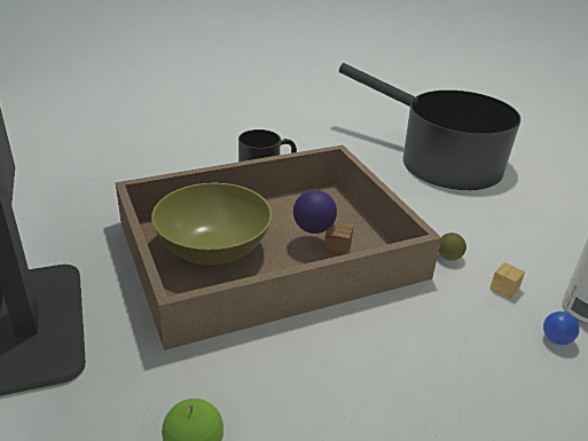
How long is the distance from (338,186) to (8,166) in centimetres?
54.7

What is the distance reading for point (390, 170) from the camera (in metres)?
1.143

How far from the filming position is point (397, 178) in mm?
1118

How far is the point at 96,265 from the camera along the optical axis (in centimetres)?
86.4

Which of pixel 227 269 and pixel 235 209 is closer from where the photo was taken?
pixel 227 269

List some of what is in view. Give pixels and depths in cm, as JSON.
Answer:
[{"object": "ball", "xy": [561, 328], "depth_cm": 75.3}, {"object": "cube", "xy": [338, 238], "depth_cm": 88.8}, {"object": "bowl", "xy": [212, 222], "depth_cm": 94.4}]

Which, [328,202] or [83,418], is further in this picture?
[328,202]

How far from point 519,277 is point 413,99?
1.462 feet

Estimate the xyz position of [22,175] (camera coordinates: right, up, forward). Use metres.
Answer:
(-0.493, 0.081, 1.062)

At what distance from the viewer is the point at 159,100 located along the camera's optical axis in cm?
136.9

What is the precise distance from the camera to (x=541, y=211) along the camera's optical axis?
1.045 meters

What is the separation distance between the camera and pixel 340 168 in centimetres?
105.5

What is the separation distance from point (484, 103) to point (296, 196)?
0.440 meters

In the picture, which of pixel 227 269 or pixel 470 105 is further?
pixel 470 105

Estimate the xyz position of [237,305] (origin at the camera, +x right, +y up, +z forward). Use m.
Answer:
(-0.071, -0.107, 0.743)

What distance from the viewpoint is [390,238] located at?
94.2 centimetres

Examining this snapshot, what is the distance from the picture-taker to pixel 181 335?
73.2 cm

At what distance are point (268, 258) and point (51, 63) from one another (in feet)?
3.260
